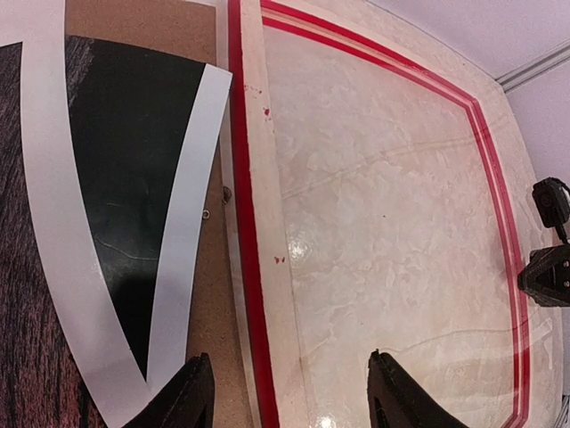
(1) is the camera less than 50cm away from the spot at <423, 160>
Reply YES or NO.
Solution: YES
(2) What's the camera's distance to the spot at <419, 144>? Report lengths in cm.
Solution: 25.5cm
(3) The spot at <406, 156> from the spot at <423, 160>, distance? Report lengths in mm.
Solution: 24mm
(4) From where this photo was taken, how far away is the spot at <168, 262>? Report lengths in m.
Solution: 0.128m
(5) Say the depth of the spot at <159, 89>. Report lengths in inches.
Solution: 5.7in
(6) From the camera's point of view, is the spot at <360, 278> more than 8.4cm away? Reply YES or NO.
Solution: YES
